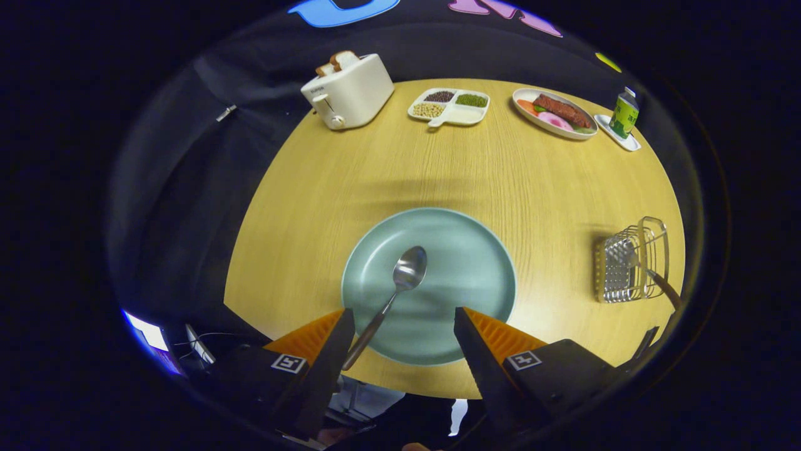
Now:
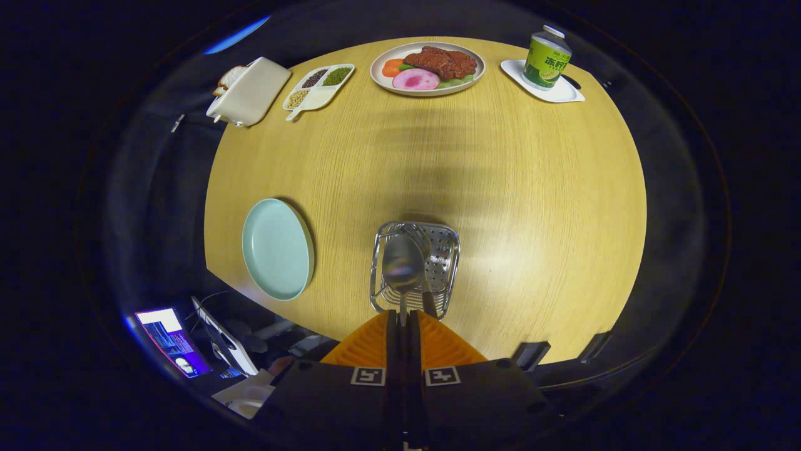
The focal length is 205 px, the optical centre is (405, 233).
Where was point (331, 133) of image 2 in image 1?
[495, 152]
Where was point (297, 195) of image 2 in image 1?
[464, 209]
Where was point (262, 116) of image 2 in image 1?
[369, 120]
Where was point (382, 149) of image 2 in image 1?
[558, 177]
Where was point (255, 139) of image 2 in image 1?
[359, 144]
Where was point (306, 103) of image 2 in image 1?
[447, 116]
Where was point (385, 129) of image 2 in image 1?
[552, 160]
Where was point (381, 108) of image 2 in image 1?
[538, 140]
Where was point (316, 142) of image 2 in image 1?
[479, 157]
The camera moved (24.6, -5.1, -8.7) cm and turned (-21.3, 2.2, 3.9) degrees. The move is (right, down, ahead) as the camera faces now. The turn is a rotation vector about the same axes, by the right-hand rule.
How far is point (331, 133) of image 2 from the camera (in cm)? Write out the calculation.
In image 1: (495, 152)
Lens distortion: too large to triangulate
Depth by eye ≈ 29.6 cm
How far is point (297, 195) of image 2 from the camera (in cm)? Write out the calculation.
In image 1: (464, 209)
Lens distortion: too large to triangulate
Depth by eye ≈ 31.3 cm
